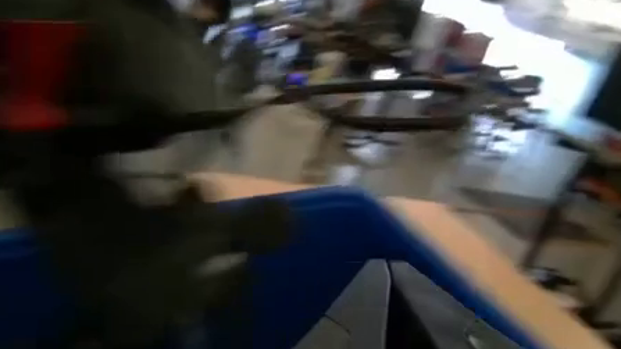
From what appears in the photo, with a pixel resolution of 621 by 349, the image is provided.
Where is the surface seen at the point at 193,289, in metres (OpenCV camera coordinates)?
(-0.051, 0.050, 0.198)

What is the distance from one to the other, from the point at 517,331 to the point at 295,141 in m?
2.294

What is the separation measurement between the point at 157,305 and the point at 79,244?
4.8cm

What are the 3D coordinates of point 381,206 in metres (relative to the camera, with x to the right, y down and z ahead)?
(0.072, 0.032, 0.451)

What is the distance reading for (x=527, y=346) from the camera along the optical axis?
0.309 m

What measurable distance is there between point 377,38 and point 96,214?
3.860 meters

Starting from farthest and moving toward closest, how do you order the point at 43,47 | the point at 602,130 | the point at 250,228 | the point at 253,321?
1. the point at 602,130
2. the point at 253,321
3. the point at 250,228
4. the point at 43,47

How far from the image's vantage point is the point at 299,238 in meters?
0.439

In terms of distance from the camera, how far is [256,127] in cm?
257.7

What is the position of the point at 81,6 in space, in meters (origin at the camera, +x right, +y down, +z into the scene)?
(-0.087, -0.064, 0.183)

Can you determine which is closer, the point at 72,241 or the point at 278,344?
the point at 72,241

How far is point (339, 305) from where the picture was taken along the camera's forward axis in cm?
7.9

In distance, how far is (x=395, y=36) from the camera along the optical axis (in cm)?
379.4

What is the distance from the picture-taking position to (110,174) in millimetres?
227

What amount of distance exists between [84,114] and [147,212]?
47mm

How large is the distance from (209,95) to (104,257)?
84 millimetres

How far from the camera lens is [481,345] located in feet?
0.207

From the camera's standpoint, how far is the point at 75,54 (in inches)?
7.26

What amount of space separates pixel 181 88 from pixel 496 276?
90.8 cm

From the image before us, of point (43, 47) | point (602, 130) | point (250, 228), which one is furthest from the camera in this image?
point (602, 130)

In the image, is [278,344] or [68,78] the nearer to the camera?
[68,78]

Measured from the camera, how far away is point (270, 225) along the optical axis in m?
0.266
